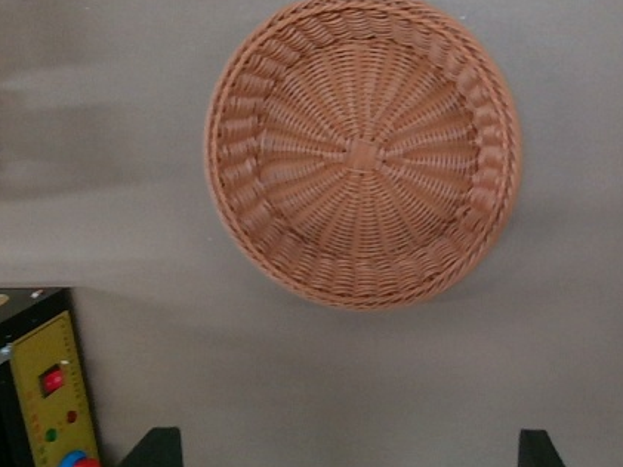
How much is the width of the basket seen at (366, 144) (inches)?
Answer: 11.3
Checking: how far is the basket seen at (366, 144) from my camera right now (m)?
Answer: 0.562
